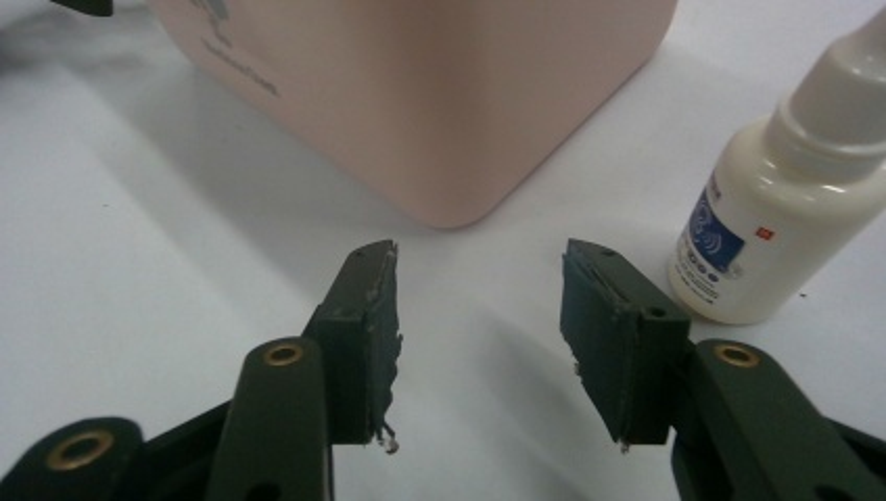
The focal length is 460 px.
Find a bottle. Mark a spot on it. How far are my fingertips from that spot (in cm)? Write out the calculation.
Where the fingertips would meet: at (477, 276), depth ~ 11.2 cm
Bottle: at (772, 220), depth ~ 9.3 cm
Ahead = object depth - fingertip depth = 9.3 - 11.2 = -1.9 cm
Right of the fingertips ~ 5.9 cm
Down from the fingertips ~ -1.3 cm
Distance = sqrt(ahead**2 + right**2 + down**2) = sqrt((-1.9)**2 + 5.9**2 + (-1.3)**2) = 6.3 cm
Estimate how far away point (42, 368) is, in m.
0.15
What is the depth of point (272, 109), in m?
0.18
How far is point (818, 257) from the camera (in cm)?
9.9
